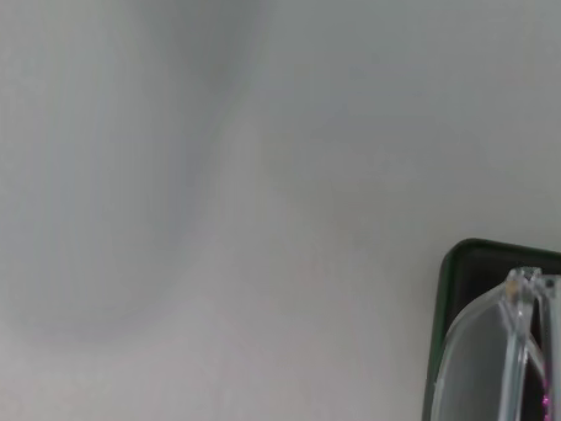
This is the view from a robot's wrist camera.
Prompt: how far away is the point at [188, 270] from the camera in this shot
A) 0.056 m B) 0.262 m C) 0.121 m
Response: B)

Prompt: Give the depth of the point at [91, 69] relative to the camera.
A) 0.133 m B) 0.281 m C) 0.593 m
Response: B)

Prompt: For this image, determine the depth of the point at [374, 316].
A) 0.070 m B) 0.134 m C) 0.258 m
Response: C)

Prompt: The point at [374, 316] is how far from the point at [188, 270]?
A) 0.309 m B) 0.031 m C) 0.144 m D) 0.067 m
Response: D)

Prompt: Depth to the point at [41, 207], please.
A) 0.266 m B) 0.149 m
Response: A)

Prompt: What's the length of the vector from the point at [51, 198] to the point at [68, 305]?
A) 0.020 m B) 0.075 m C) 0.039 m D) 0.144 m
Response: C)

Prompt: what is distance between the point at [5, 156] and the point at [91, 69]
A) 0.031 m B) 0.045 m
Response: B)

